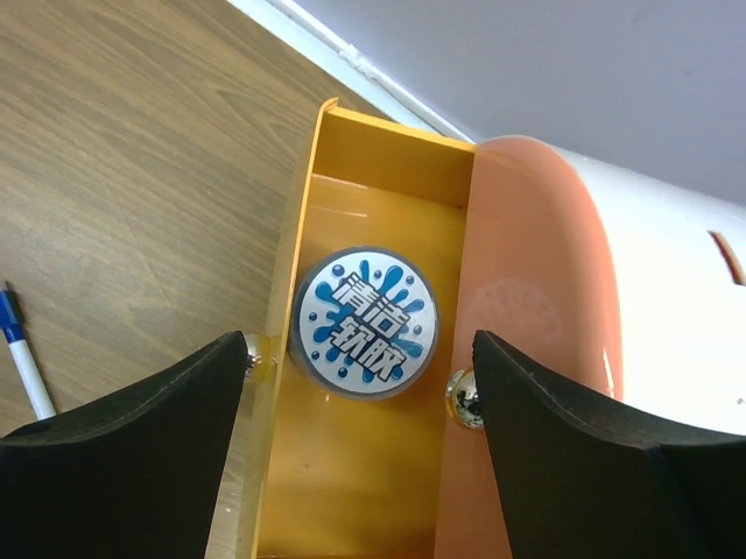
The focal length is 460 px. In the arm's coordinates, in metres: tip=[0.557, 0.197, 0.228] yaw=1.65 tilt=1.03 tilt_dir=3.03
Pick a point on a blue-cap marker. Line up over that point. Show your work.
Blue-cap marker: pixel (12, 320)
Going straight down, the gripper lands at: (333, 342)
Gap right in the image ≈ -0.174 m
Gap up in the image ≈ 0.016 m
Image right, in the arm's axes = (cos(yaw), sin(yaw)) = (cos(1.65), sin(1.65)) = (-0.079, 0.997)
Image up, in the arm's axes = (-sin(yaw), cos(yaw)) = (-0.997, -0.079)
Move = gap right × image right + gap up × image up = -0.174 × (-0.079, 0.997) + 0.016 × (-0.997, -0.079) = (-0.002, -0.175) m
Target = tip + move = (0.557, 0.197) + (-0.002, -0.175) = (0.555, 0.022) m
Length of the move = √((-0.002)² + (-0.175)²) = 0.175 m
Already lined up (within 0.02 m)? 0.175 ≥ 0.02, so no
